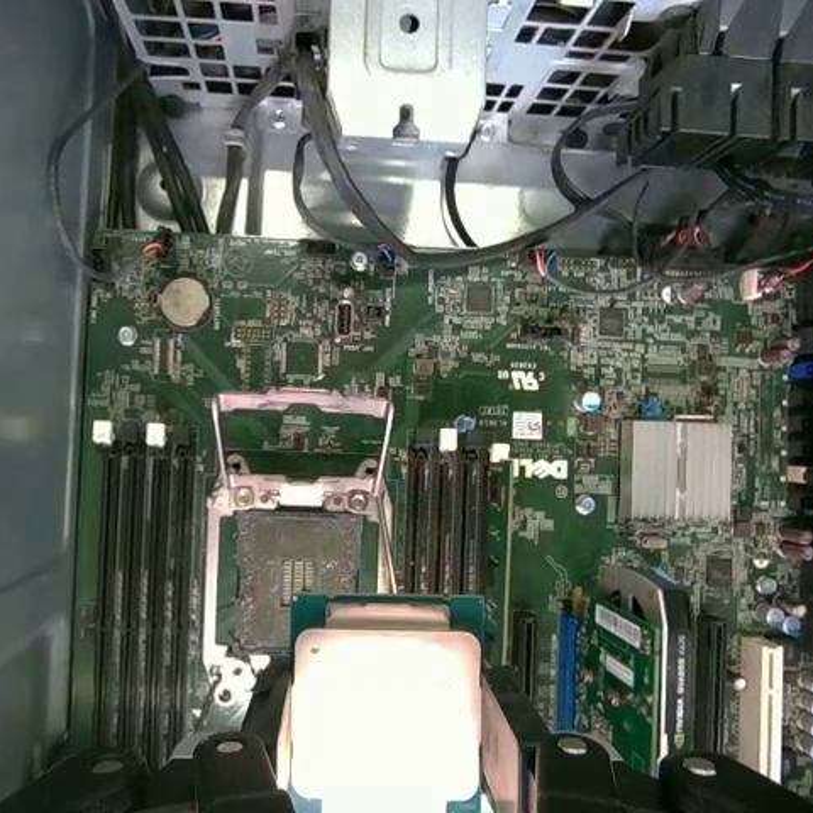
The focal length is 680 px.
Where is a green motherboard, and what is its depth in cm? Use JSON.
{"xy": [514, 380], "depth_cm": 28.6}
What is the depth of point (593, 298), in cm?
28.9
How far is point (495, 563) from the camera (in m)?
0.279
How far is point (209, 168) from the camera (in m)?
0.298
